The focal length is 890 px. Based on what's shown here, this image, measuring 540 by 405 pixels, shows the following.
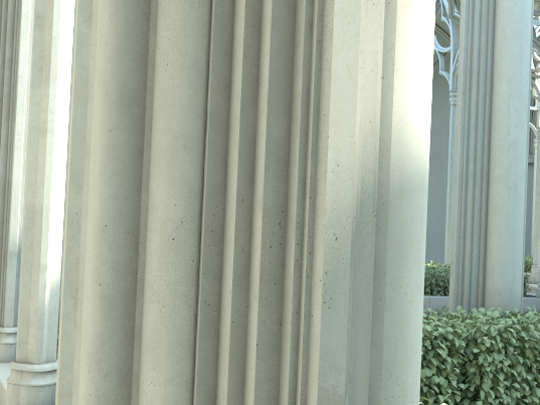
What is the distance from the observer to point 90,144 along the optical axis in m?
3.19

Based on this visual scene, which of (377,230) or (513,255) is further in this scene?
(513,255)

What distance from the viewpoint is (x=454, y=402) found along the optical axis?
6.48 metres

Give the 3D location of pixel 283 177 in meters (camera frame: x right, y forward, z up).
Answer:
(0.02, 1.44, 0.04)

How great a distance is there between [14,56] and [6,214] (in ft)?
3.31

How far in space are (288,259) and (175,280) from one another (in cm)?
20

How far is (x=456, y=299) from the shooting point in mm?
7258

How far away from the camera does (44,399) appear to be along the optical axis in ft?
14.2

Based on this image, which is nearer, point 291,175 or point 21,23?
point 291,175

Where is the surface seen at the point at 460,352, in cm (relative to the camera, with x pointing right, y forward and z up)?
(128, 601, -101)

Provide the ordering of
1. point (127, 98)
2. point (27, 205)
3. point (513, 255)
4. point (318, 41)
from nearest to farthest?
point (318, 41)
point (127, 98)
point (27, 205)
point (513, 255)

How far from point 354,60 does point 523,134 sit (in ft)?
19.8

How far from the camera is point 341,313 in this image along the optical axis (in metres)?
1.40

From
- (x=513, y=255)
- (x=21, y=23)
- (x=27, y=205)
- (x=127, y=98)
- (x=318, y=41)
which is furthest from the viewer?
(x=513, y=255)

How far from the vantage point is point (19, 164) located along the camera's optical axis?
18.6 ft

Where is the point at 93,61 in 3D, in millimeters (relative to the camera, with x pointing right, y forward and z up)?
(-633, 3196, 504)

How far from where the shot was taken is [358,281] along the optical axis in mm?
1493

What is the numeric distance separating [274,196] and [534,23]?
13.6 meters

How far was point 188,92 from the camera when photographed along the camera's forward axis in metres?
1.50

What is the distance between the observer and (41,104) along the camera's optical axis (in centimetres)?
439

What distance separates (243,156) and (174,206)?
150mm

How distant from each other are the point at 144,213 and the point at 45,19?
310 centimetres

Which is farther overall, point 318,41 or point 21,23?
point 21,23
